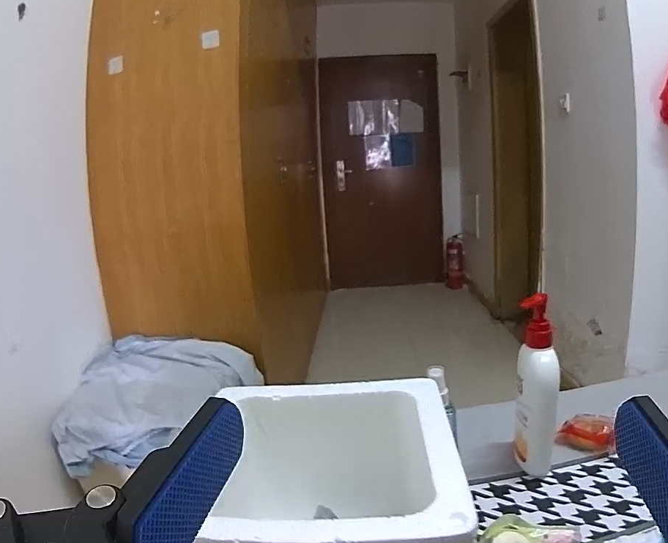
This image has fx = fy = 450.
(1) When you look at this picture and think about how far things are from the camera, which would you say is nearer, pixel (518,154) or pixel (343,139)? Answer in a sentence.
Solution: The closer one is pixel (518,154).
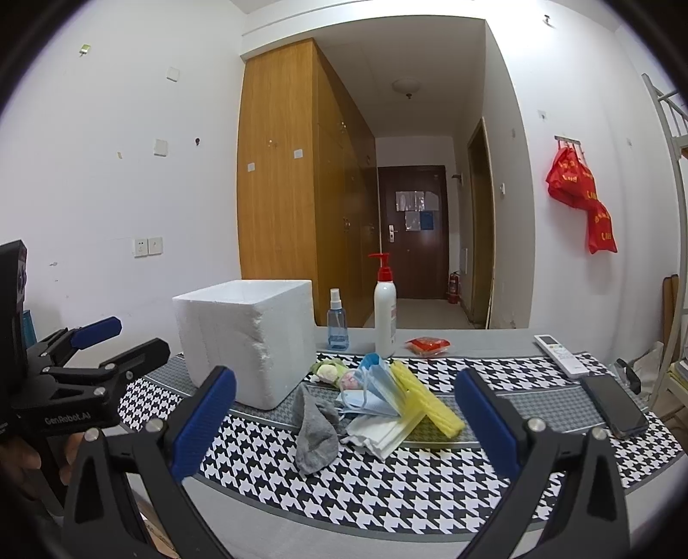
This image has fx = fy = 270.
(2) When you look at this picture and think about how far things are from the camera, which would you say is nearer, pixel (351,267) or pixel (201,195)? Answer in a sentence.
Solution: The closer one is pixel (201,195).
